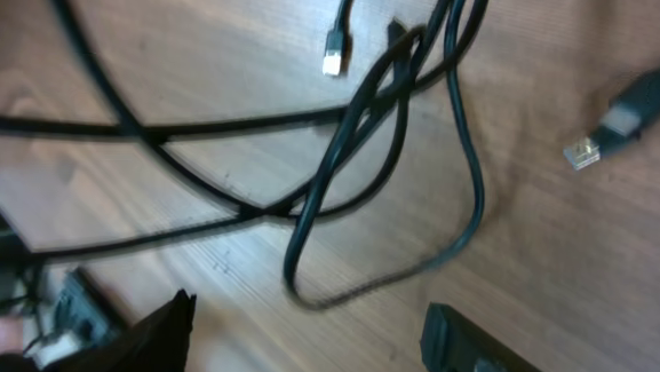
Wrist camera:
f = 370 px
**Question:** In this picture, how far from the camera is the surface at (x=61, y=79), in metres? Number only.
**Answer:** 0.48

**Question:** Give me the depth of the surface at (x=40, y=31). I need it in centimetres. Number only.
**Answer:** 50

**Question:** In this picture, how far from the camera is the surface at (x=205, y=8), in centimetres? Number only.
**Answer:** 34

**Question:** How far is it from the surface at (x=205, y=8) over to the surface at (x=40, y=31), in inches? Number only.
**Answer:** 13

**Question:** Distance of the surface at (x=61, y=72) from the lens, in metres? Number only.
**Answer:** 0.47

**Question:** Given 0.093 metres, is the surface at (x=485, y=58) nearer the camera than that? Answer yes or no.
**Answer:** no

